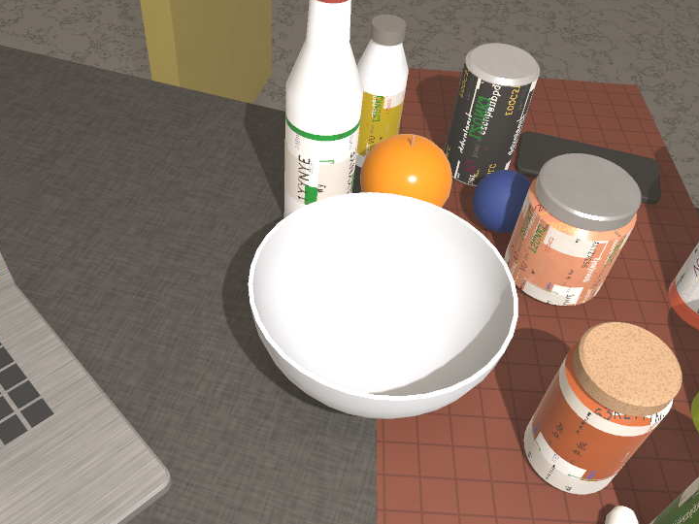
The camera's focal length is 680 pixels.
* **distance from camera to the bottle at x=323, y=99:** 504 mm
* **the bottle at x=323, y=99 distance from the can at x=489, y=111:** 177 mm
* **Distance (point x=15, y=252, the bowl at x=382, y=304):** 312 mm
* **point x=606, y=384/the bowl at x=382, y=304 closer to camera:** point x=606, y=384
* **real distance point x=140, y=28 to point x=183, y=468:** 2456 mm
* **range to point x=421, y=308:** 551 mm
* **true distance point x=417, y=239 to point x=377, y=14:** 2457 mm
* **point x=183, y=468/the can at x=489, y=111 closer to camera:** point x=183, y=468
